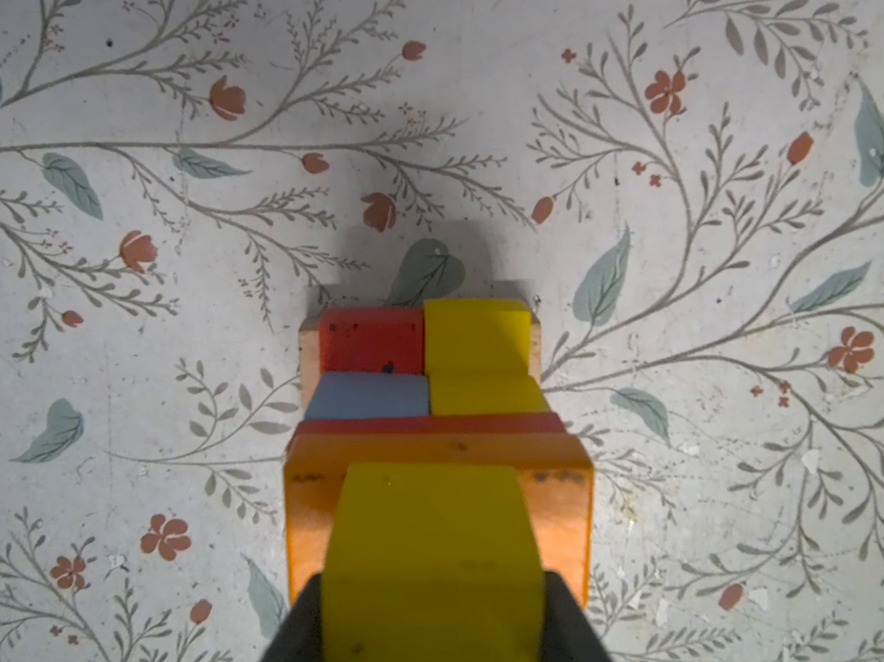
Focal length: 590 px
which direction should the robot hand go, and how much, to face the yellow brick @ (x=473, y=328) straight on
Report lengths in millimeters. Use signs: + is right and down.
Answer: (+13, +0)
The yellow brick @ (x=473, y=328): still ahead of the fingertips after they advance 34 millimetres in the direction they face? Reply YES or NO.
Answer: YES
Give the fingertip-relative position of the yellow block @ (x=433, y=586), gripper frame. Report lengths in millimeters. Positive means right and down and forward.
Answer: (+1, -17, -8)
